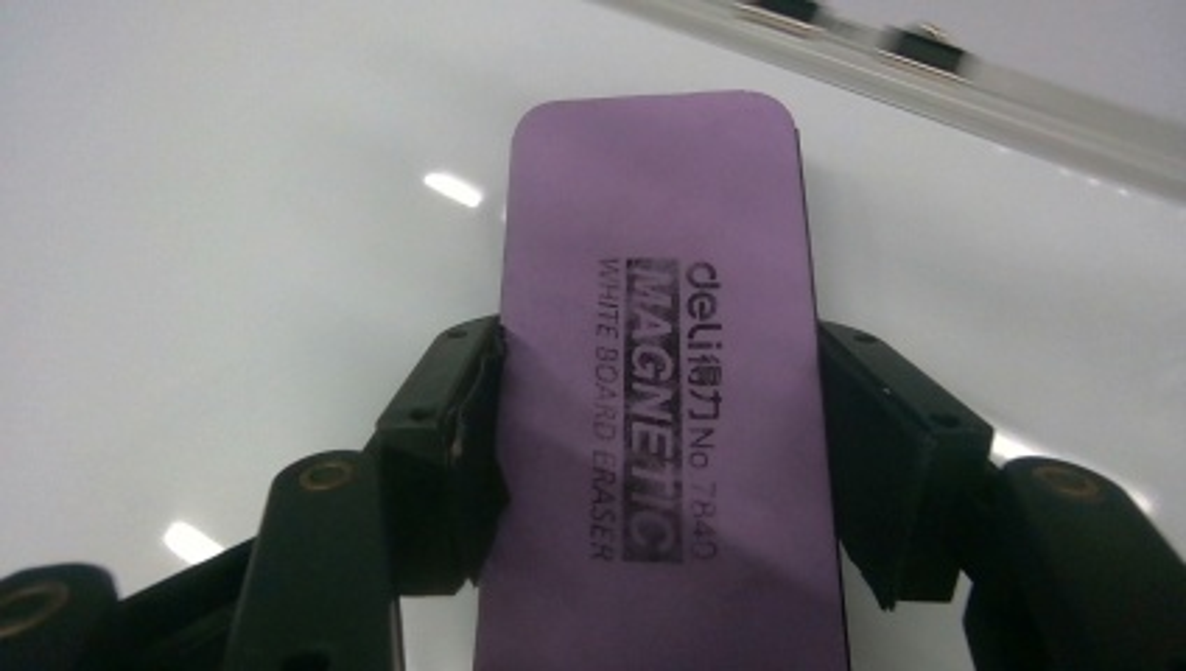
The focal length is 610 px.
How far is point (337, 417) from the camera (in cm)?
12.6
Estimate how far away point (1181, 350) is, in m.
0.115
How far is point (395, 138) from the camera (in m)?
0.144
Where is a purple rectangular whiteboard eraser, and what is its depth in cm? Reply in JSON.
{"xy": [661, 568], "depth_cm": 7.8}
